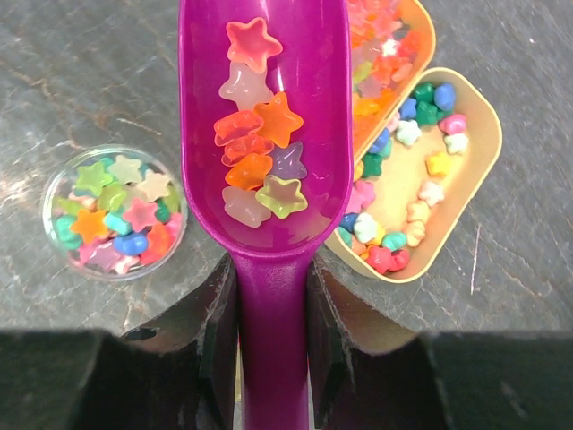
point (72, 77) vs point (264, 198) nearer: point (264, 198)
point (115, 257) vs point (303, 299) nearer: point (303, 299)
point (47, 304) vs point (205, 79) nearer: point (205, 79)
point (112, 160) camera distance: 241mm
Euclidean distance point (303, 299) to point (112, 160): 174mm
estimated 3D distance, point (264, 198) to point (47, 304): 207mm
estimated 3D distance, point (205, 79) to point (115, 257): 159mm
